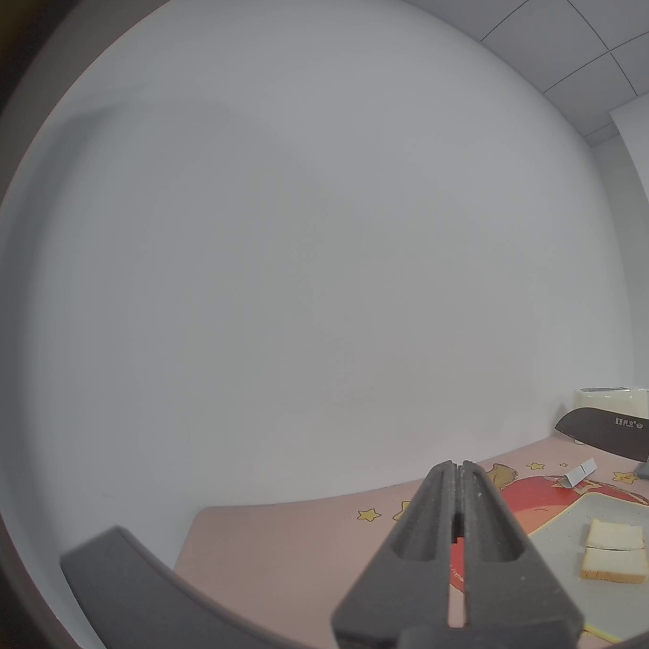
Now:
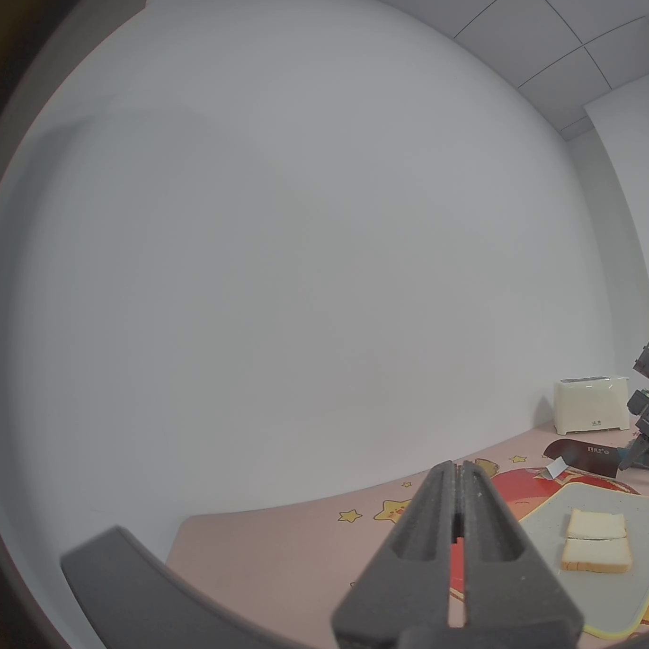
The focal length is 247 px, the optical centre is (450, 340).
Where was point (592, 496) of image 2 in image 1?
[610, 507]
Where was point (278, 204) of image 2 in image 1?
[309, 201]
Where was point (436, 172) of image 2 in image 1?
[464, 175]
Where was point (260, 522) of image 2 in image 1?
[277, 516]
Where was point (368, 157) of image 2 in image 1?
[398, 158]
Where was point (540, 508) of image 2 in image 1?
[559, 516]
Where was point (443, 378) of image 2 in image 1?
[465, 381]
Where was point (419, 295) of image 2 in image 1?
[446, 297]
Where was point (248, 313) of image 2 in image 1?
[277, 307]
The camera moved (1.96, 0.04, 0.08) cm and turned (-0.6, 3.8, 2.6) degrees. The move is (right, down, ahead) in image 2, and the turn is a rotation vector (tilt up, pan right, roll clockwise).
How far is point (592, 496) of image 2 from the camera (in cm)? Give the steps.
Same point in image 1: (610, 507)
Lens distortion: too large to triangulate
Depth ≈ 32.5 cm
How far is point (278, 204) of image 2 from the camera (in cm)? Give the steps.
Same point in image 1: (309, 201)
Lens distortion: too large to triangulate
Depth ≈ 37.7 cm
